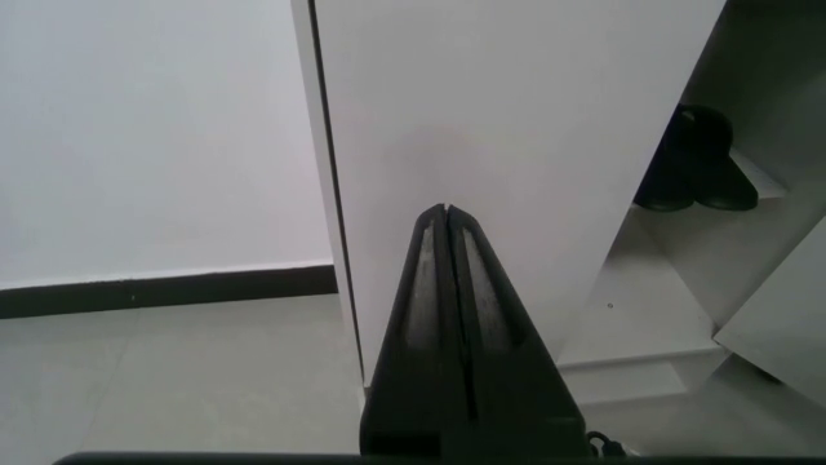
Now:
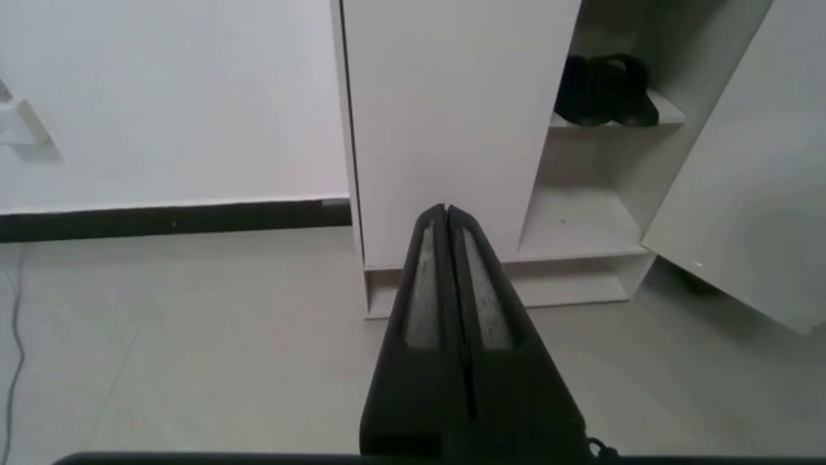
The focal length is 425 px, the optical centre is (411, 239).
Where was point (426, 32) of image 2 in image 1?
[446, 118]
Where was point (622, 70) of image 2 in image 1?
[691, 121]
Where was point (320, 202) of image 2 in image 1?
[308, 269]
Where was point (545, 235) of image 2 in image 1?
[589, 328]
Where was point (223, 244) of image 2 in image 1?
[192, 321]
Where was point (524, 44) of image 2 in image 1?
[596, 128]
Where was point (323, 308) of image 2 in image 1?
[311, 411]
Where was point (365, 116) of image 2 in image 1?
[354, 231]
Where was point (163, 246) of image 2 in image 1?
[119, 324]
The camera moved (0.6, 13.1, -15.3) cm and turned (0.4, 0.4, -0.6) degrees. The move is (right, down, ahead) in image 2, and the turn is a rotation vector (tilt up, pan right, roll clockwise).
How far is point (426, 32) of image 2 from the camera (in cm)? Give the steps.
Match in image 1: (446, 118)
Lens distortion: small
Corrected for the turn = (446, 118) rotated by (-0.4, -0.4, 0.6) degrees = (444, 122)
Shift in y = 122 − 32 = 90 px
Pixels from centre = 122 − 239 = -117 px
Depth = (focal length × move down − pixels from centre × move ahead) ÷ shift = (425 × 13.1 − (-117) × (-15.3)) ÷ 90 = (5567.5 − 1790.1) ÷ 90 = 3777.4 ÷ 90 = 42.0 cm
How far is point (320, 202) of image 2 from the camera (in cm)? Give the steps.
Match in image 1: (308, 269)
Lens distortion: small
Corrected for the turn = (308, 269) rotated by (-0.4, -0.4, 0.6) degrees = (304, 271)
Shift in y = 271 − 202 = 69 px
Pixels from centre = 271 − 239 = 32 px
Depth = (focal length × move down − pixels from centre × move ahead) ÷ shift = (425 × 13.1 − 32 × (-15.3)) ÷ 69 = (5567.5 − (-489.6)) ÷ 69 = 6057.1 ÷ 69 = 87.8 cm
